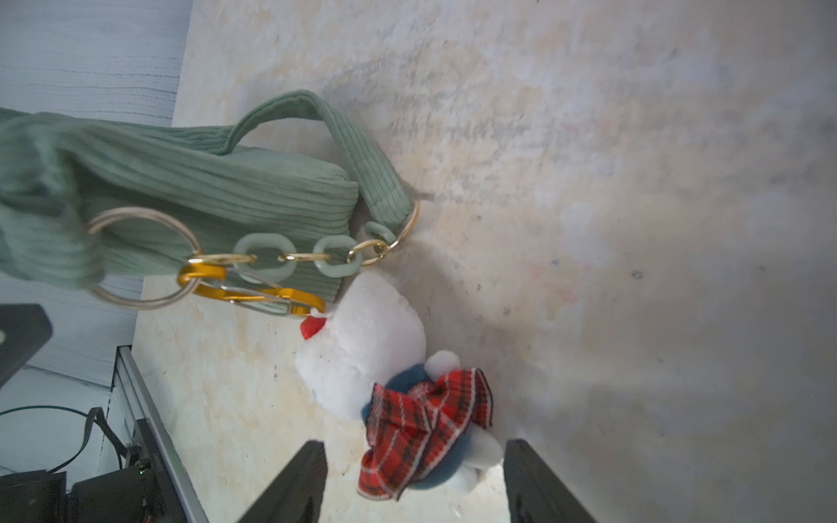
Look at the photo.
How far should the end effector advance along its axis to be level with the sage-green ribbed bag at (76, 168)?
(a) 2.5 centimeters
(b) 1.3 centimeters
a
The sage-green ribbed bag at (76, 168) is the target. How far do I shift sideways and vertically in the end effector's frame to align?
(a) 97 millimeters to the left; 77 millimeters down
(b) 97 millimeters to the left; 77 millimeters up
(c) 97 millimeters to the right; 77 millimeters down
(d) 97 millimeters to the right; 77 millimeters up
b
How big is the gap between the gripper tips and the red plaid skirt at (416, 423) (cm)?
1.2 centimeters.
